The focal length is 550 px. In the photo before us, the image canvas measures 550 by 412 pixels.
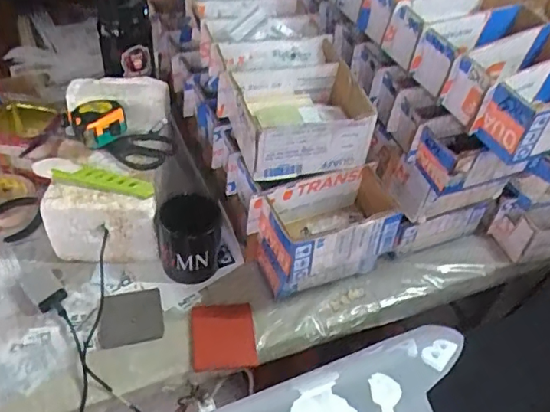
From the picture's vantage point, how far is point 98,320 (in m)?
0.704

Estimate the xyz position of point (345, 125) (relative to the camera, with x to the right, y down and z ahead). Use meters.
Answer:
(0.085, -0.096, 0.655)

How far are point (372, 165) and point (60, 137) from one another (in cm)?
44.5

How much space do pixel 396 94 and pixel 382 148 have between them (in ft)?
0.294

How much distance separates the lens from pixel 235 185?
75.1 centimetres

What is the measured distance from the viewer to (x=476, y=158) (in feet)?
2.111

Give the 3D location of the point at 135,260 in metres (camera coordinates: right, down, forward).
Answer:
(-0.194, 0.076, 0.762)

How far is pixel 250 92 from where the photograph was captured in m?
0.739

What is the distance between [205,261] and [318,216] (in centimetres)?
16.4

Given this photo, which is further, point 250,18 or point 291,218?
point 250,18

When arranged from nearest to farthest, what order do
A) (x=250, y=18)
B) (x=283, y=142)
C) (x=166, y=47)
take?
(x=283, y=142), (x=250, y=18), (x=166, y=47)

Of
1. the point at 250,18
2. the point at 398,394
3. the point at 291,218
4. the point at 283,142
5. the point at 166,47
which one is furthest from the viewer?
the point at 166,47

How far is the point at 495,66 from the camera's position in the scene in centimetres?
68.4

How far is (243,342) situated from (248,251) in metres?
0.128

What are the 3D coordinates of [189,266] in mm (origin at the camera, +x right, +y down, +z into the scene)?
(-113, 80, 722)

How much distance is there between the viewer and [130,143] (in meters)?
0.763

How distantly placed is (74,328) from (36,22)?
0.820 meters

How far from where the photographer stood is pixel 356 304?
29.64 inches

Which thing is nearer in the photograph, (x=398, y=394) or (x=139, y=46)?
(x=398, y=394)

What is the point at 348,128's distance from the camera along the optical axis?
65.6 cm

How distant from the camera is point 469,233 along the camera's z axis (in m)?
0.842

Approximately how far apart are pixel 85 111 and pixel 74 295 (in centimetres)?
25.4

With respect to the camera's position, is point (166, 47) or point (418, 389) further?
point (166, 47)
